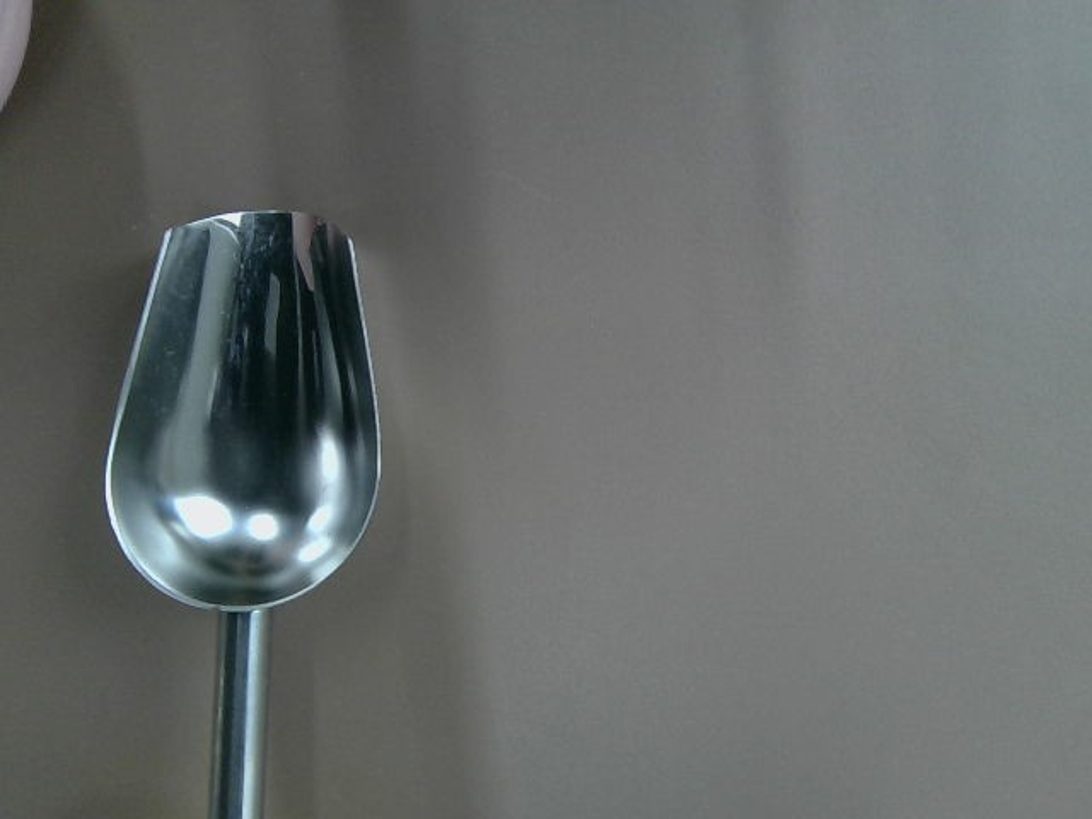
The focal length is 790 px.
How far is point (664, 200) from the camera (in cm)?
30.6
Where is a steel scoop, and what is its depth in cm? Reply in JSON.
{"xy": [238, 444], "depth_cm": 28.8}
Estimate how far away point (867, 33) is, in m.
0.30
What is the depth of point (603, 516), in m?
0.32
